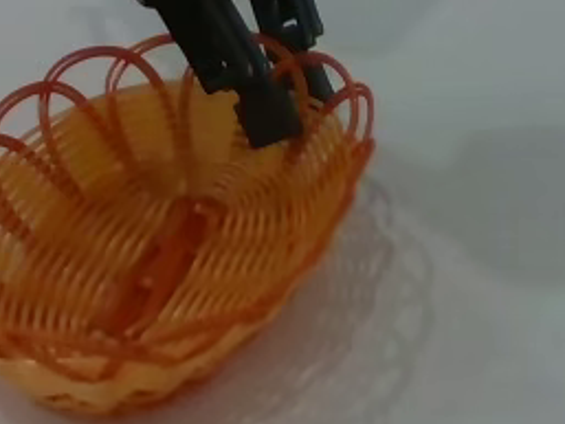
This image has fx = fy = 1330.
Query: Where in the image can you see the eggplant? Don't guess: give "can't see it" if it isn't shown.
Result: can't see it
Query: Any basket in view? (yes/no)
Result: Yes
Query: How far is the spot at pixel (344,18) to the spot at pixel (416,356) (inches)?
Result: 8.9
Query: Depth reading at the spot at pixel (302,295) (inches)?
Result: 16.3
